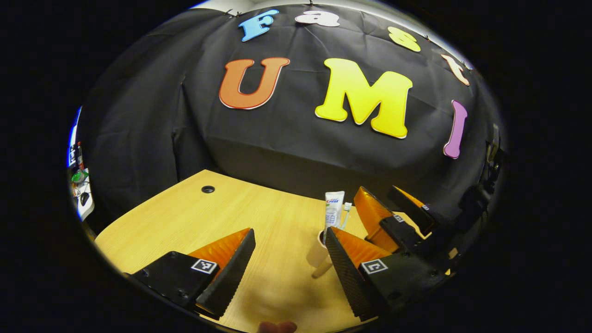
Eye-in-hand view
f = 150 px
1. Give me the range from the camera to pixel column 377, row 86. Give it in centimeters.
41.3 cm
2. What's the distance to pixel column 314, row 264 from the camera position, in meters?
0.270 m
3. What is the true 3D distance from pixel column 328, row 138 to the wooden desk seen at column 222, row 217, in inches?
18.4 in
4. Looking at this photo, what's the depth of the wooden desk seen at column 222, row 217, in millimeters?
362 mm
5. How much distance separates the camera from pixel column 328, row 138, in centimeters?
52.8 cm
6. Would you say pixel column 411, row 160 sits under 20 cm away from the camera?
no
